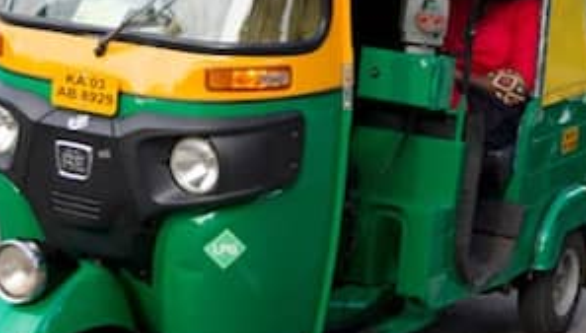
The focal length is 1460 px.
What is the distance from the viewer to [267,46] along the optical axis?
4472 millimetres

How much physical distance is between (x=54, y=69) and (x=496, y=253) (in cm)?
216

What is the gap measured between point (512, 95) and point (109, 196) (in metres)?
1.99

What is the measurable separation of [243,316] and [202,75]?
30.1 inches

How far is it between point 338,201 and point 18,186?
1.01 m

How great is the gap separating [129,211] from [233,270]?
14.3 inches

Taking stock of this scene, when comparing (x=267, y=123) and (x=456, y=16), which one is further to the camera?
(x=456, y=16)

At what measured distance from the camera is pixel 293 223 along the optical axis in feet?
15.1

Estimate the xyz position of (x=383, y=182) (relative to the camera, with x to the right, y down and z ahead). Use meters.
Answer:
(0.33, 0.06, 5.39)

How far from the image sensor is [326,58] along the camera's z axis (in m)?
4.62

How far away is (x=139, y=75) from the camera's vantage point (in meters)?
4.41

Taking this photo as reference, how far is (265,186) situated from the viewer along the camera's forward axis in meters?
4.46

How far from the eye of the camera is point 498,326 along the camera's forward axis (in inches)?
252

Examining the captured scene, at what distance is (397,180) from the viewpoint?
212 inches

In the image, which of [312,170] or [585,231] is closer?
[312,170]

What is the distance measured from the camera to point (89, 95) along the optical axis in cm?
448

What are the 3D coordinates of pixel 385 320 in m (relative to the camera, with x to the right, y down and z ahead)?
(0.34, 0.57, 5.41)

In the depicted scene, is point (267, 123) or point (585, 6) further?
point (585, 6)

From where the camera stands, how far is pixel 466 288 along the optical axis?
565cm

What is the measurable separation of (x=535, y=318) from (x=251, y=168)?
2.16m

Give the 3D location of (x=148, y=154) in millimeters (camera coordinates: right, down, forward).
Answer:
(-427, -36, 4384)
